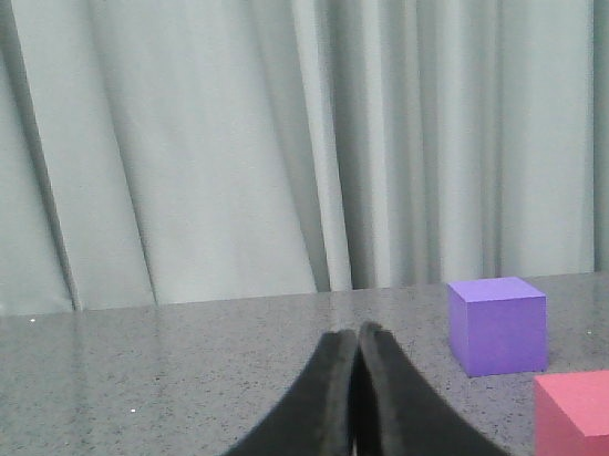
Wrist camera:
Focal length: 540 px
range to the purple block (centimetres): 41
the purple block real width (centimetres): 8
